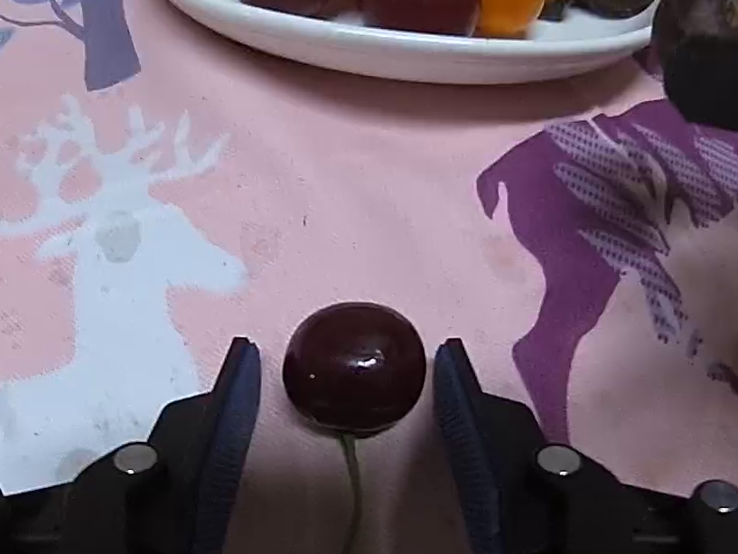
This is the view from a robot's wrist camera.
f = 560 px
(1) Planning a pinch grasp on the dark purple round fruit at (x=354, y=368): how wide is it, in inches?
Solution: roughly 1.1 in
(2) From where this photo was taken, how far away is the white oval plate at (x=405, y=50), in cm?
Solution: The white oval plate at (x=405, y=50) sits about 14.9 cm away.
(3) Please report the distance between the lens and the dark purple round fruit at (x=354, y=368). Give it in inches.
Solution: 4.2 in.
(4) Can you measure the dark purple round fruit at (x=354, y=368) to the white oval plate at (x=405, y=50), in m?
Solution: Approximately 0.088 m.
